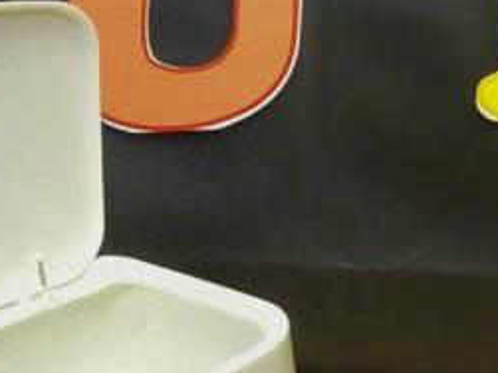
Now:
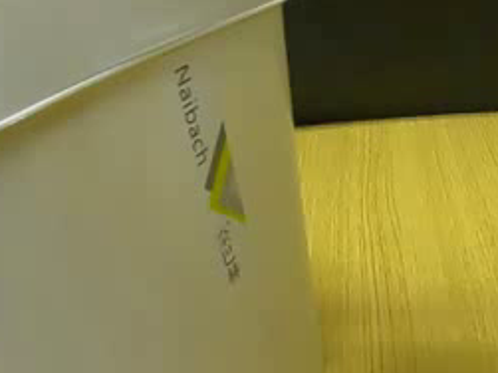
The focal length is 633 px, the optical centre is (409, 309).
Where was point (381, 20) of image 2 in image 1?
[448, 299]
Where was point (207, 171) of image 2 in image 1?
out of view
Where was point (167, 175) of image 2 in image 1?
out of view
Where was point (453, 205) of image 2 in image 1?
out of view
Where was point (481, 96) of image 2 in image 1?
out of view
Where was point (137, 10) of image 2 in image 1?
out of view
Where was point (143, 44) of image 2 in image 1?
out of view
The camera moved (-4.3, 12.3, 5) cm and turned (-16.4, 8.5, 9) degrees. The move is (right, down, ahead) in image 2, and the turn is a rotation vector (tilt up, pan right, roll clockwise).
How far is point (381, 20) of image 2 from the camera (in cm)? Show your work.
In image 1: (448, 299)
Lens distortion: too large to triangulate
Depth by eye: about 53.7 cm
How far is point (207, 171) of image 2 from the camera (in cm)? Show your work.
In image 1: out of view, so can't triangulate
Depth by eye: about 21.6 cm
